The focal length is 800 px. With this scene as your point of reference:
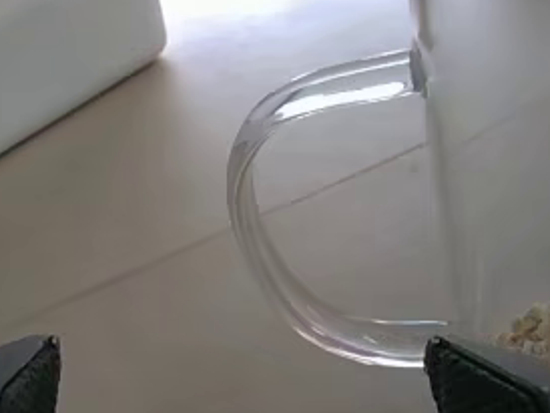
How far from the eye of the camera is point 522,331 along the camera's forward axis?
159 mm

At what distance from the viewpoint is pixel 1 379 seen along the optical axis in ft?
0.244

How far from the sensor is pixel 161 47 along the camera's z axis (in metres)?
0.459

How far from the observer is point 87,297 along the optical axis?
263 millimetres

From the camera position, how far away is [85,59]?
0.418m

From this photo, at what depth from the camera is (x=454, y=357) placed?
9.6 centimetres

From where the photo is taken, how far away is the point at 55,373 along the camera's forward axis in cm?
9.3

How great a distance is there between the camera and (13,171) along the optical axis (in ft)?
1.276
